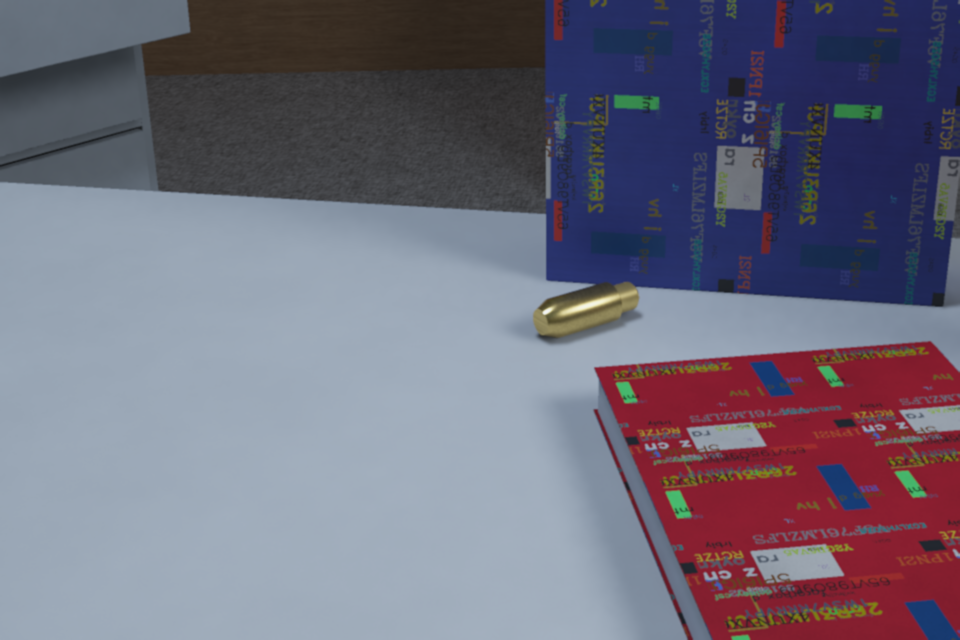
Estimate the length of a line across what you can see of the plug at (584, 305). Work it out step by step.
Actual size ~ 1.8 cm
Edges: (580, 289), (591, 327)
Apparent size = sqrt((591 - 580)**2 + (327 - 289)**2) = 40 px
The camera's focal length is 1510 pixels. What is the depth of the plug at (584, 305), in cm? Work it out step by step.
Distance from the camera = focal length * actual size / apparent size = 1510 * 1.8 / 40 = 68.0 cm
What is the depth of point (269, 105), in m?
3.270
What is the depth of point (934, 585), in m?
0.487
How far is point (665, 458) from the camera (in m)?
0.562
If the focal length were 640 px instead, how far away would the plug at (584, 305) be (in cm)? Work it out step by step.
Distance from the camera = focal length * actual size / apparent size = 640 * 1.8 / 40 = 28.8 cm
